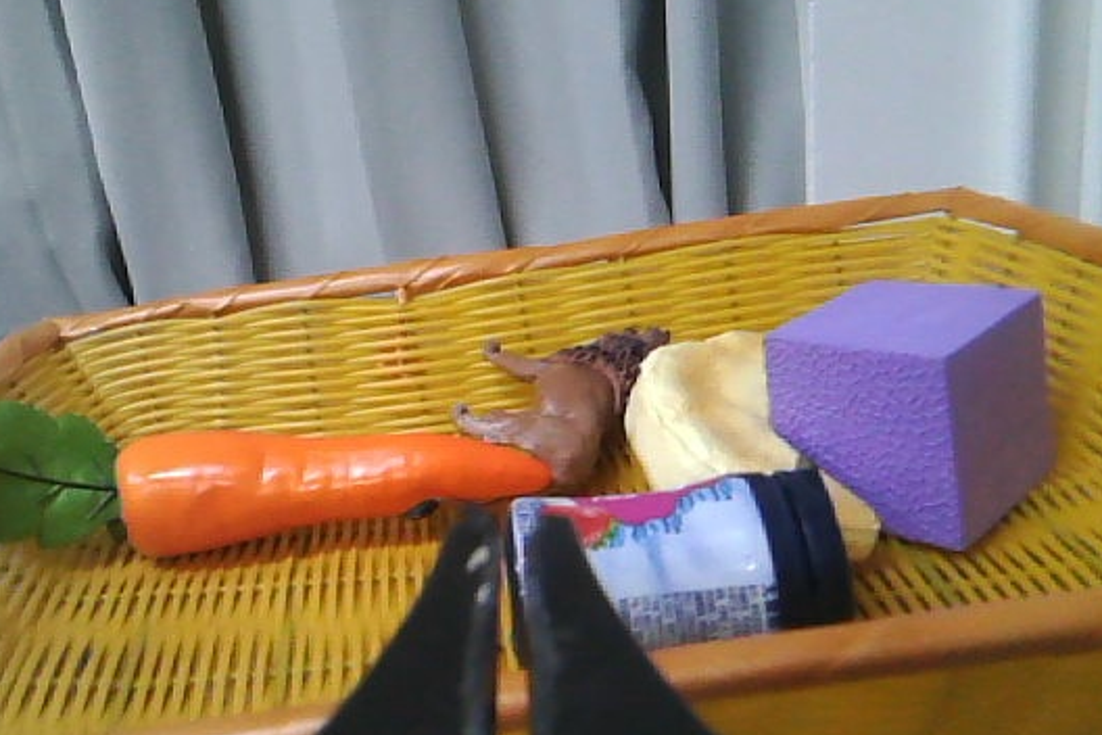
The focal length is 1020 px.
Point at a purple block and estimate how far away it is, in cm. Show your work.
Pixel: (904, 385)
Edges: (771, 415), (1050, 415)
Apparent span = 1050 − 771 = 279 px
Real span ≈ 8.1 cm
Depth = focal length × real span ÷ apparent span = 1020 × 8.1 ÷ 279 = 29.6 cm
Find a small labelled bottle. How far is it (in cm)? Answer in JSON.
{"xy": [721, 558], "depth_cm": 24.0}
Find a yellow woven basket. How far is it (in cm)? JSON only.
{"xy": [94, 688], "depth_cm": 28.1}
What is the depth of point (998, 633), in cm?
16.1
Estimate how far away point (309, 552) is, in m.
0.339
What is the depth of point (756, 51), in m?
0.615
